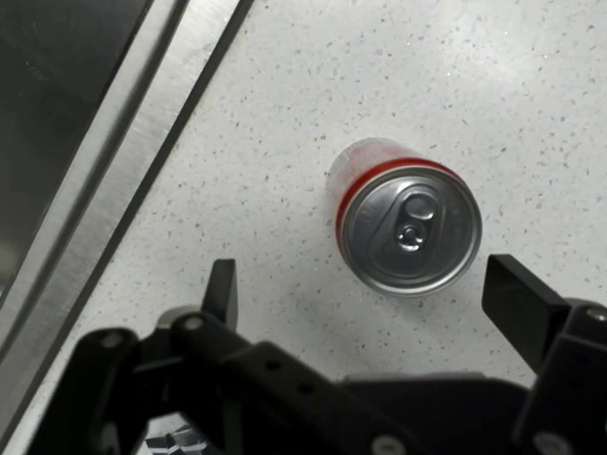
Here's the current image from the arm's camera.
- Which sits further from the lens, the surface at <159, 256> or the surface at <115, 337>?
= surface at <159, 256>
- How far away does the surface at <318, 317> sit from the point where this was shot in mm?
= 314
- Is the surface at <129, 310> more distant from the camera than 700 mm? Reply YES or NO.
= NO.
